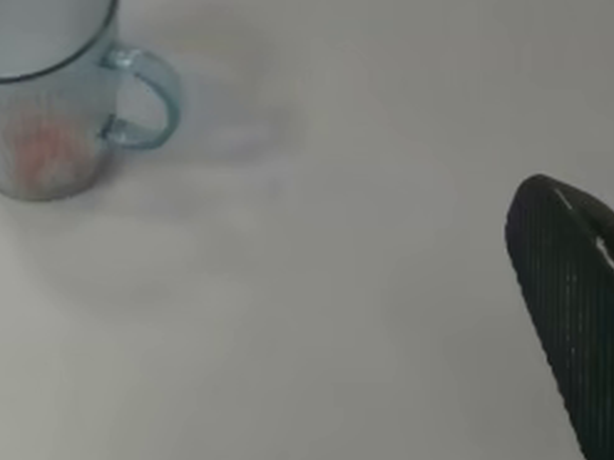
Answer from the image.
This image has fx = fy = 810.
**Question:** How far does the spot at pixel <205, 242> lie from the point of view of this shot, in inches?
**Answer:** 15 in

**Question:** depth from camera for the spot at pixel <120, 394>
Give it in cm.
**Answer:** 34 cm

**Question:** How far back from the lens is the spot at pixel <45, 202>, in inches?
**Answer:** 15 in

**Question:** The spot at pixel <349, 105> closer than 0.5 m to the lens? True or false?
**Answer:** true

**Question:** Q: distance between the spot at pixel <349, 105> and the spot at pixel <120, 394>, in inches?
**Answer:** 7 in

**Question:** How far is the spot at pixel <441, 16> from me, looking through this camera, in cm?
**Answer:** 46 cm

